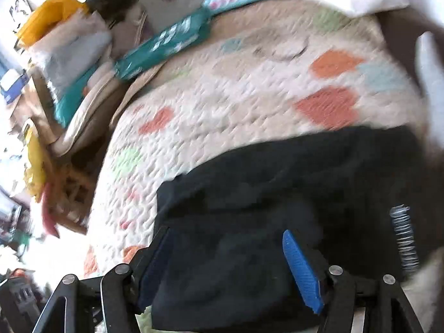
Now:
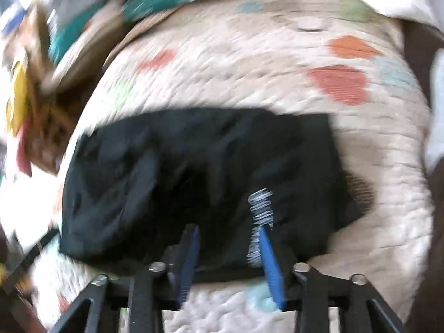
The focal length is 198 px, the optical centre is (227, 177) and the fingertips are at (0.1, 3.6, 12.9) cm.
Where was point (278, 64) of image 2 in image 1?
[267, 104]
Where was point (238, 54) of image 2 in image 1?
[228, 102]
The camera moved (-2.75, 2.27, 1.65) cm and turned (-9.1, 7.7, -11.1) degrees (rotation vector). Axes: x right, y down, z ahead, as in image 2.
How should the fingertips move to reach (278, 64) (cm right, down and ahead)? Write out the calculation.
Same point in image 1: (267, 104)
Lens distortion: too large to triangulate
Estimated depth ≈ 24.1 cm
Right of the camera ≈ 7.2 cm
Down from the camera ≈ -16.0 cm
Offset = (right, down, depth) - fingertips = (7.2, -16.0, 24.1) - (0.1, 3.6, 12.9) = (7.1, -19.6, 11.2) cm
If I closed now, would that point be between the fingertips? no
